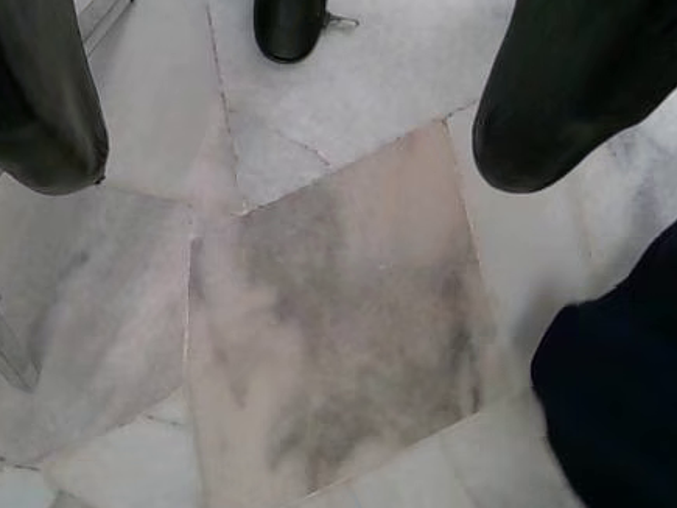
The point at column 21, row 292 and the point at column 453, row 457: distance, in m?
Around 0.489m.
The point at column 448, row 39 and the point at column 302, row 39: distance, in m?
Around 0.159m.
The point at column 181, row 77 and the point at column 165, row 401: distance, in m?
Around 0.332m.
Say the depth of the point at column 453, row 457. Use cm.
It's roughly 69.8cm from the lens.
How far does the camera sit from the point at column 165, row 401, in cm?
Somewhere near 63.7cm.
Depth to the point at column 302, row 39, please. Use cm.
Its depth is about 58.5cm.
